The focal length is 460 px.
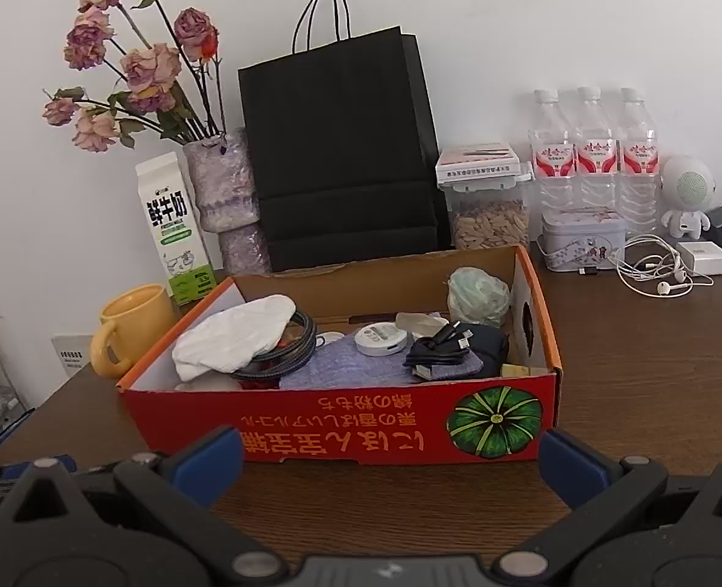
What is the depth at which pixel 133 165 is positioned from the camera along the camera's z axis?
83.4 centimetres

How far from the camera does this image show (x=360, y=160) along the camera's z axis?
0.58m

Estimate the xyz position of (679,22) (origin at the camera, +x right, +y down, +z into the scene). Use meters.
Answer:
(0.447, -0.405, 0.449)

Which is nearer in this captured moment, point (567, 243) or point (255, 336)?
point (255, 336)

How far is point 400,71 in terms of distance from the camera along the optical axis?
1.676ft

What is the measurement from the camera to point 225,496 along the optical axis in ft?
0.97

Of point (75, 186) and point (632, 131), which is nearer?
point (632, 131)

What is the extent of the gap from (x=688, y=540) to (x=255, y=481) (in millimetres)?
305

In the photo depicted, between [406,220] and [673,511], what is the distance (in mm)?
545

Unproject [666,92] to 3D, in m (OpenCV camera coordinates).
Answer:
(0.432, -0.301, 0.502)

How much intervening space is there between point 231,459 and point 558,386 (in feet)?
0.66

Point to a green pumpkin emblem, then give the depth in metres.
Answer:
(493,422), 0.261 metres

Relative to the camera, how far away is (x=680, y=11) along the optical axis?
0.44m

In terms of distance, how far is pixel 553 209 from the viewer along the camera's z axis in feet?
1.86

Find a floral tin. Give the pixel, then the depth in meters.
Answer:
(581, 243), 0.510 meters

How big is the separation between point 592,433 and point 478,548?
12.3 cm

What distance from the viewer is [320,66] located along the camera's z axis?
55.2cm

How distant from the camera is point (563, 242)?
517mm

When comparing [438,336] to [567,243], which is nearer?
[438,336]

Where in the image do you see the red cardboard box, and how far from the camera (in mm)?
(329, 432), 290 mm
